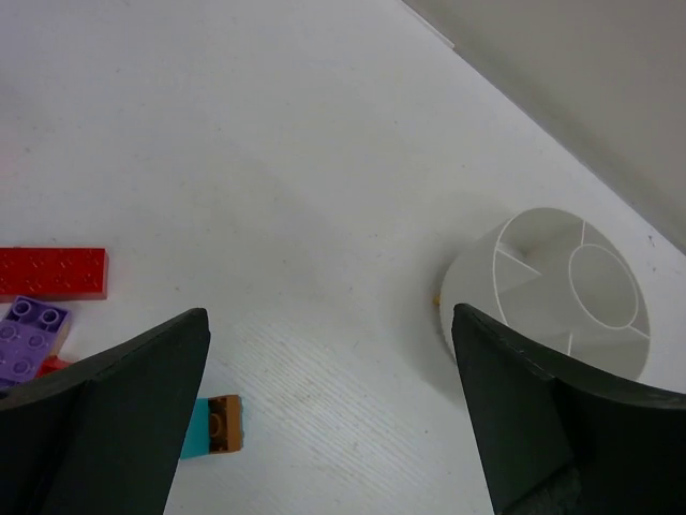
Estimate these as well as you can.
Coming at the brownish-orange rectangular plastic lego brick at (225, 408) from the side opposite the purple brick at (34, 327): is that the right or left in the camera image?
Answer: right
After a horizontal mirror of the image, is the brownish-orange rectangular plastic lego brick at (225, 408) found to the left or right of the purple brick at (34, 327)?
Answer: left
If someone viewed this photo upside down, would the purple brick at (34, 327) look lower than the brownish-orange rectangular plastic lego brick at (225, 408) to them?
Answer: yes
